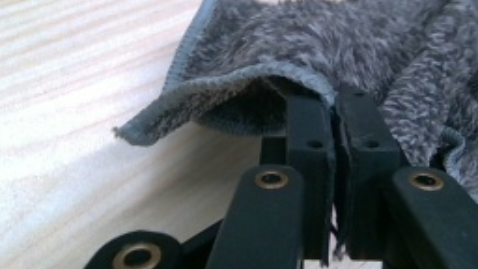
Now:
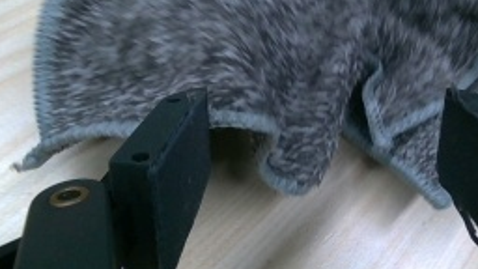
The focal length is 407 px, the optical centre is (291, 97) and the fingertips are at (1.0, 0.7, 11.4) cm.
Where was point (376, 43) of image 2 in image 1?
[457, 121]
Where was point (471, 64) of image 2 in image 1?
out of view
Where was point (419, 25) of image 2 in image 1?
out of view
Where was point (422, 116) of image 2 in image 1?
out of view
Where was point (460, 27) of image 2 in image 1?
out of view
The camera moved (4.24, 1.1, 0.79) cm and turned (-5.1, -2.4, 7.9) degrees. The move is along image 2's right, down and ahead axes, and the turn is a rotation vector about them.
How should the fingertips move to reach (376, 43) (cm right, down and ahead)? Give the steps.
Match in image 1: (457, 121)
Lens distortion: small
Without the rotation = (457, 121) rotated by (5.1, 2.4, -7.9) degrees = (477, 60)
Shift in x = 477 - 376 = 101 px
Pixels from centre = 477 - 291 = 186 px
Depth = (focal length * move right - pixels from centre * move ahead) / shift = (407 * 4.24 - 186 * 0.79) / 101 = (1725.68 - 146.94) / 101 = 1578.74 / 101 = 15.6 cm
Right of the camera = (x - centre x) * depth / focal length = (376 - 291) * 15.6 / 407 = 3.3 cm
Down from the camera = (y - centre y) * depth / focal length = (43 - 97) * 15.6 / 407 = -2.1 cm
From the fingertips = (right, down, depth) - fingertips = (3.3, -2.1, 15.6) - (1.0, 0.7, 11.4) = (2.3, -2.8, 4.2) cm
Would closing now pinch that exact spot? no
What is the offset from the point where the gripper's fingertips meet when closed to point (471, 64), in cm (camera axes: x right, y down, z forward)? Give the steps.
Match in image 1: out of view, so can't triangulate
Depth ~ 17.4 cm
Right of the camera = (x - centre x) * depth / focal length = (471 - 291) * 17.4 / 407 = 7.7 cm
Down from the camera = (y - centre y) * depth / focal length = (64 - 97) * 17.4 / 407 = -1.4 cm
From the fingertips = (right, down, depth) - fingertips = (7.7, -1.4, 17.4) - (1.0, 0.7, 11.4) = (6.7, -2.1, 6.0) cm
Would closing now pinch that exact spot? no
